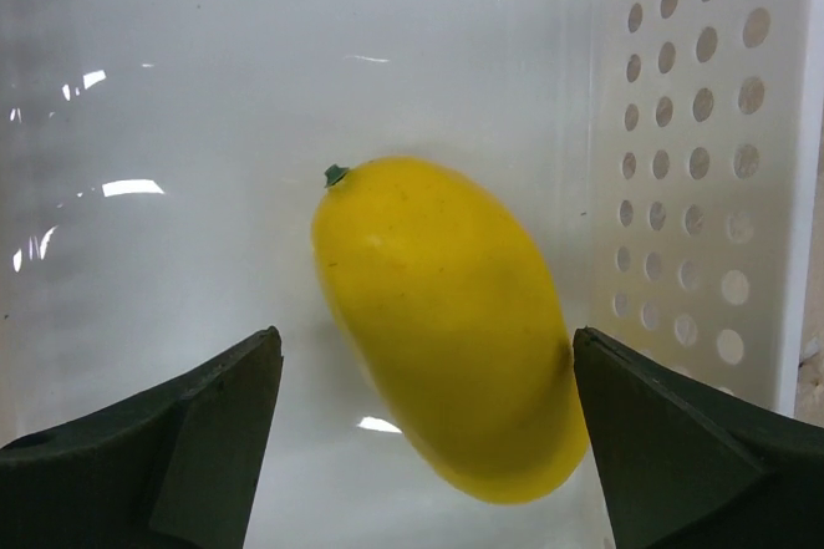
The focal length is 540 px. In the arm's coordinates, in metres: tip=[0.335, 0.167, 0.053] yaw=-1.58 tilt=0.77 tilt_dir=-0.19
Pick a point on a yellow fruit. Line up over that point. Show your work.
Yellow fruit: pixel (433, 274)
Spot straight below the gripper: (427, 353)
Offset right in the picture ≈ -0.002 m
Offset up in the picture ≈ 0.024 m
Picture right, in the arm's axes = (cos(yaw), sin(yaw)) = (cos(-1.58), sin(-1.58)) = (-0.009, -1.000)
Picture up, in the arm's axes = (-sin(yaw), cos(yaw)) = (1.000, -0.009)
Move = offset right * picture right + offset up * picture up = -0.002 * (-0.009, -1.000) + 0.024 * (1.000, -0.009) = (0.024, 0.002) m
Target = tip + move = (0.335, 0.167) + (0.024, 0.002) = (0.359, 0.169) m
Distance to move = sqrt(0.024^2 + 0.002^2) = 0.024 m
Lined up before moving (within 0.02 m)? 0.024 >= 0.02, so no
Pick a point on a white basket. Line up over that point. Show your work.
White basket: pixel (118, 150)
Spot straight below the gripper: (427, 353)
Offset right in the picture ≈ -0.088 m
Offset up in the picture ≈ 0.058 m
Picture right, in the arm's axes = (cos(yaw), sin(yaw)) = (cos(-1.58), sin(-1.58)) = (-0.009, -1.000)
Picture up, in the arm's axes = (-sin(yaw), cos(yaw)) = (1.000, -0.009)
Move = offset right * picture right + offset up * picture up = -0.088 * (-0.009, -1.000) + 0.058 * (1.000, -0.009) = (0.059, 0.087) m
Target = tip + move = (0.335, 0.167) + (0.059, 0.087) = (0.394, 0.254) m
Distance to move = sqrt(0.059^2 + 0.087^2) = 0.105 m
Lined up before moving (within 0.02 m)? 0.105 >= 0.02, so no
